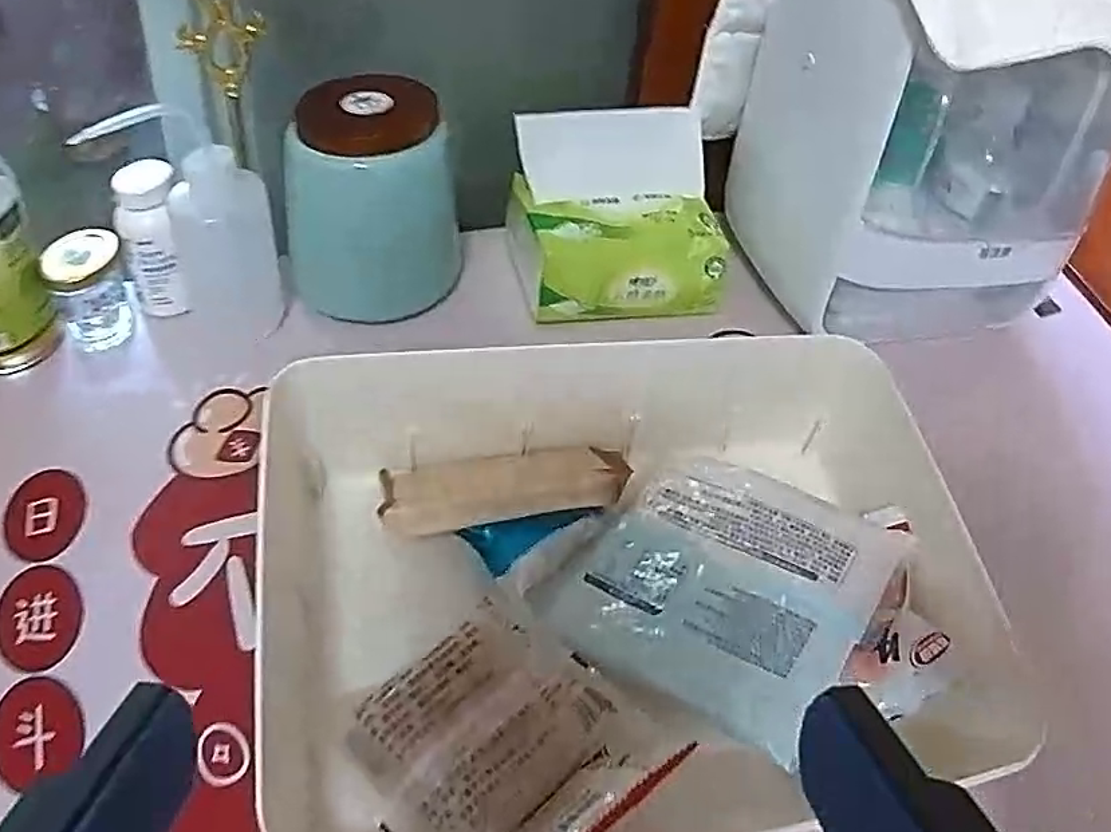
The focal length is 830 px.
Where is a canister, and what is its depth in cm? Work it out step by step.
Position in the image: (370, 209)
Endpoints: (285, 206), (456, 191)
Apparent span = sqrt((456 - 285)^2 + (206 - 191)^2) = 172 px
True span ≈ 10.4 cm
Depth = focal length * true span / apparent span = 830 * 10.4 / 172 = 50.2 cm
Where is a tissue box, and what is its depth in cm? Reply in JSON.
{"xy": [618, 249], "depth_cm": 49.6}
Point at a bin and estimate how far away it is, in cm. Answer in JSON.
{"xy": [654, 402], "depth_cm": 42.9}
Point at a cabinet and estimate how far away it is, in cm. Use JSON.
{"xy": [937, 129], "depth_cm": 40.1}
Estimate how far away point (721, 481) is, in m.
0.39
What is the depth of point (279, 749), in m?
0.29
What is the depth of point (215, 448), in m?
0.46
